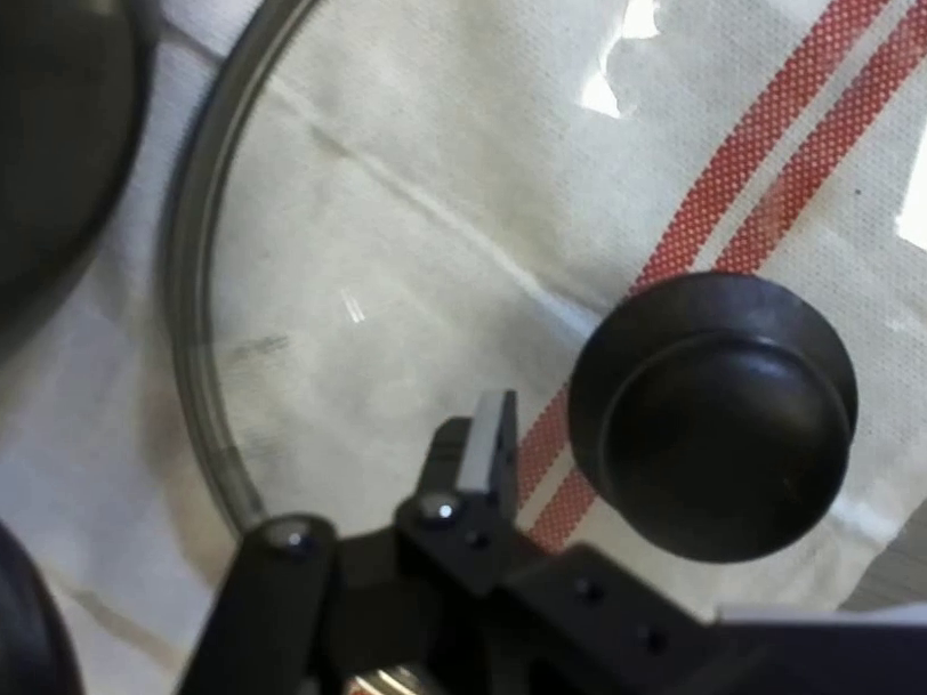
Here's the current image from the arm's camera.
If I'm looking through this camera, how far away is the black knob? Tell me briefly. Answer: In camera coordinates, the black knob has a depth of 156 millimeters.
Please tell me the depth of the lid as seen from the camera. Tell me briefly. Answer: Looking through the camera, the lid is about 189 millimeters away.
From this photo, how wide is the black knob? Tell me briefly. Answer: The width of the black knob is 56 millimeters.
